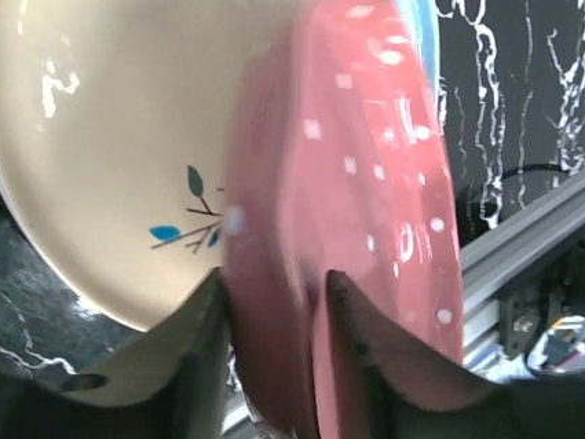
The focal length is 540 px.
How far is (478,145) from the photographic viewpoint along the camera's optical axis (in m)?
0.350

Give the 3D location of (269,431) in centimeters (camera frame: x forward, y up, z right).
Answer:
(12.7, -5.0, -0.6)

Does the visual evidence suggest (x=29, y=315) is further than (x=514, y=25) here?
No

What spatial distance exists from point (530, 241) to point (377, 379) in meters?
0.404

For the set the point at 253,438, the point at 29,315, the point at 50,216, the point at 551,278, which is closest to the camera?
the point at 50,216

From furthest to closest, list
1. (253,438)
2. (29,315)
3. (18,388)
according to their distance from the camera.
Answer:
(253,438) > (29,315) > (18,388)

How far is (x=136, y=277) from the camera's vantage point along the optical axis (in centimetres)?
20.6

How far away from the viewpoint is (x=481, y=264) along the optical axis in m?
0.412

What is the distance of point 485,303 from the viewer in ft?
1.330

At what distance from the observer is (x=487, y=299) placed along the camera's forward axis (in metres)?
0.407

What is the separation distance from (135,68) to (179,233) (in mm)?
65

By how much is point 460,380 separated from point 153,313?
15.8 cm

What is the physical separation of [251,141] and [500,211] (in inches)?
12.03

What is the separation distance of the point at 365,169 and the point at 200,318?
10.4 centimetres

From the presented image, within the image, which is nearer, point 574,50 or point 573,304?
point 574,50

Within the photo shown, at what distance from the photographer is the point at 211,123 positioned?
8.23 inches

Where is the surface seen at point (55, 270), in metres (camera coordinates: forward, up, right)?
(0.184, -0.018, -0.082)

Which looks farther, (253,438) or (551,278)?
(551,278)

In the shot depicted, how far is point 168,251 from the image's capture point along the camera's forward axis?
8.36 inches

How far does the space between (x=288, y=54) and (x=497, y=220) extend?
301 millimetres

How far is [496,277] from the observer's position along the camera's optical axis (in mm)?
405

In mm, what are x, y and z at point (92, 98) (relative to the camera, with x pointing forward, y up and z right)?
(182, 41, -68)

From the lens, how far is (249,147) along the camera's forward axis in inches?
4.97
